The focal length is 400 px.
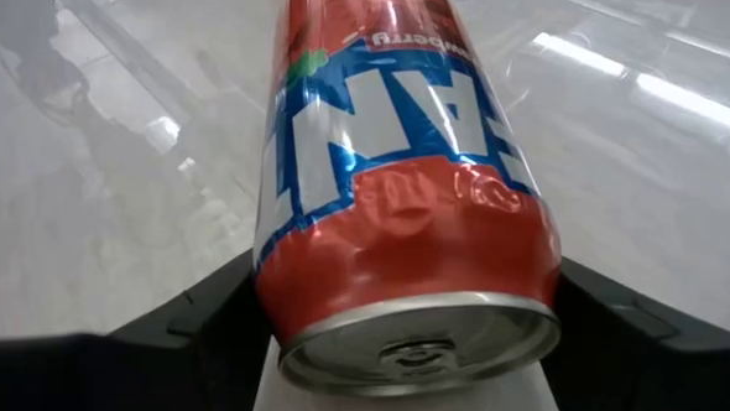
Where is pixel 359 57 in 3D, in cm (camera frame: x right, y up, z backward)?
(-0.1, 3.2, -8.7)

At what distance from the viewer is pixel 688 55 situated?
0.199m

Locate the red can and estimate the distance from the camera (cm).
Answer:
(408, 213), 6.5 cm

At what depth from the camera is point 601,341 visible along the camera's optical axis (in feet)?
0.247

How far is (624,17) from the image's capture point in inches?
8.80

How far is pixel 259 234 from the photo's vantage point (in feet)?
0.271

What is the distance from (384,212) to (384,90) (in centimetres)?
2.8

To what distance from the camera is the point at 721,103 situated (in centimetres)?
17.6

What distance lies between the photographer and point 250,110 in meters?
0.185

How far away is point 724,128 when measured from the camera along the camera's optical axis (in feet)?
0.547

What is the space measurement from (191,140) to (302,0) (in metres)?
0.091

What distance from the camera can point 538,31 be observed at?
218mm

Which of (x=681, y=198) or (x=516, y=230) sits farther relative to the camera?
(x=681, y=198)

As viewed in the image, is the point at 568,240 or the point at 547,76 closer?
the point at 568,240

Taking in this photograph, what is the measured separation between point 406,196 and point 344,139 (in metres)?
0.018

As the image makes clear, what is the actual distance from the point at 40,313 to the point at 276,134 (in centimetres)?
10.3

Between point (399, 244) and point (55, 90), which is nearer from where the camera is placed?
point (399, 244)

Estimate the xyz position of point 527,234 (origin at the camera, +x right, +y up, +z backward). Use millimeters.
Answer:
(28, -5, -69)
